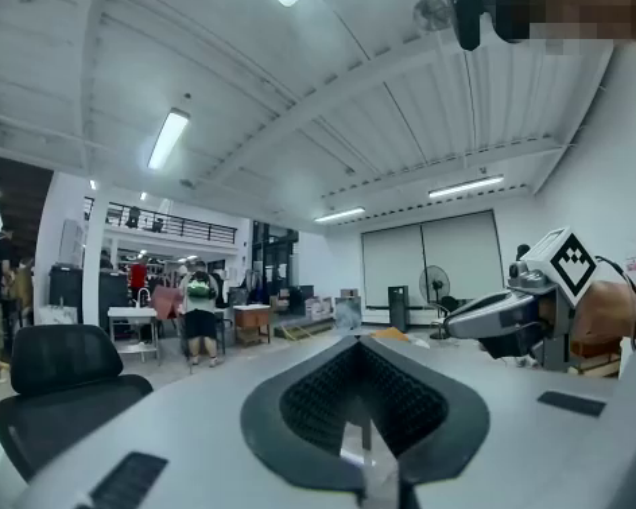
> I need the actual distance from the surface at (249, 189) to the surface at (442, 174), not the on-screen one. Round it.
328 cm.
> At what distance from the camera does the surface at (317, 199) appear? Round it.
412 cm.
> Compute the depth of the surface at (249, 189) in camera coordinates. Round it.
360 cm.
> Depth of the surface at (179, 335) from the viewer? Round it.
321 cm.
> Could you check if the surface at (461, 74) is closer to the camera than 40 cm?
No.
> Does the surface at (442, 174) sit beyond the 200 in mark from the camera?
No.
